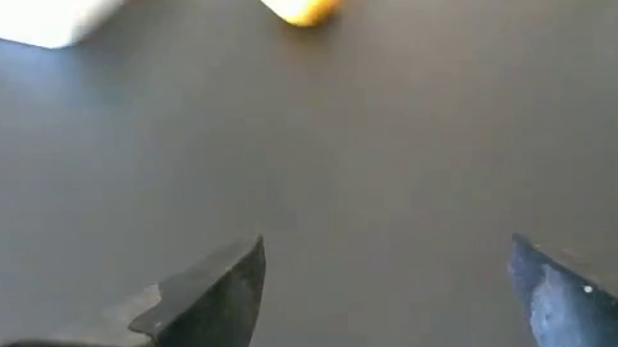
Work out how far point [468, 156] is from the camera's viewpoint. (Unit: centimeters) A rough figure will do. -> 26 centimeters
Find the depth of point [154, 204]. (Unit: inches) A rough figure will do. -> 11 inches
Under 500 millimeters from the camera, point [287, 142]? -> yes
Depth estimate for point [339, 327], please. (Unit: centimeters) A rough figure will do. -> 21 centimeters
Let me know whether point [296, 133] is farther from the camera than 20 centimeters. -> yes
